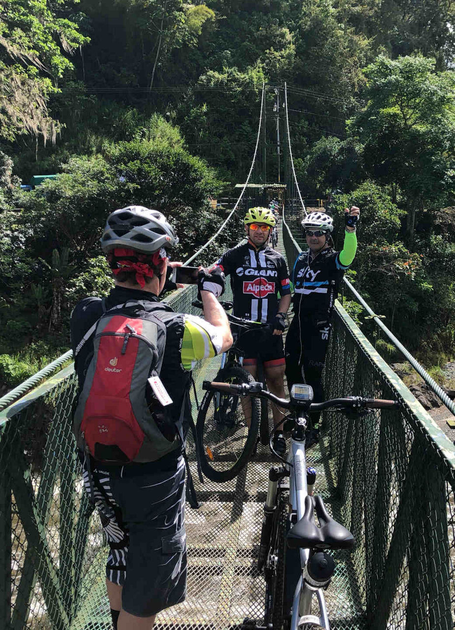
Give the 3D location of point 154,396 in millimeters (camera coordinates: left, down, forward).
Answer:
(166, 187, 1066)

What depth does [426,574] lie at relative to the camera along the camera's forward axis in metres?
1.14

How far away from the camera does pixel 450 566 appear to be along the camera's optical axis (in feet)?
3.38

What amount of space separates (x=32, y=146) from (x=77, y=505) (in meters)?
26.9

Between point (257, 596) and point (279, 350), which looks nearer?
point (257, 596)

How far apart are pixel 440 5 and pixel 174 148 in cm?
2883

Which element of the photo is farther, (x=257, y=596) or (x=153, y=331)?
(x=257, y=596)

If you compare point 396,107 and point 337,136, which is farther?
point 337,136

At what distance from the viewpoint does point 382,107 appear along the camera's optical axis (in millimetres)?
18719

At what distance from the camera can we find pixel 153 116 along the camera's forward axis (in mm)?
28125

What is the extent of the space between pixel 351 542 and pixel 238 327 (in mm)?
1723

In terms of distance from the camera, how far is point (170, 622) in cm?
172

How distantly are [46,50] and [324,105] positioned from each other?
70.1ft

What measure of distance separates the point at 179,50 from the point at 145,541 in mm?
36471

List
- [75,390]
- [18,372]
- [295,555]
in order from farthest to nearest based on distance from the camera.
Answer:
[18,372]
[75,390]
[295,555]

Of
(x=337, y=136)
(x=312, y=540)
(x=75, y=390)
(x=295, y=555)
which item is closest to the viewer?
(x=312, y=540)

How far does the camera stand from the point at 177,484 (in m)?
1.21

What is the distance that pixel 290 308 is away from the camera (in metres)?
5.74

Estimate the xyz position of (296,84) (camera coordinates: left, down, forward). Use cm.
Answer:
(-488, -1622, 3291)

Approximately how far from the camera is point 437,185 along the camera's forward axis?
55.0 feet

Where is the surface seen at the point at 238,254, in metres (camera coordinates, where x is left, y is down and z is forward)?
(-0.06, -0.36, 2.78)

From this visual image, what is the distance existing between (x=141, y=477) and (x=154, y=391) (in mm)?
256

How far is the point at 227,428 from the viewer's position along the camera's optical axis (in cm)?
273
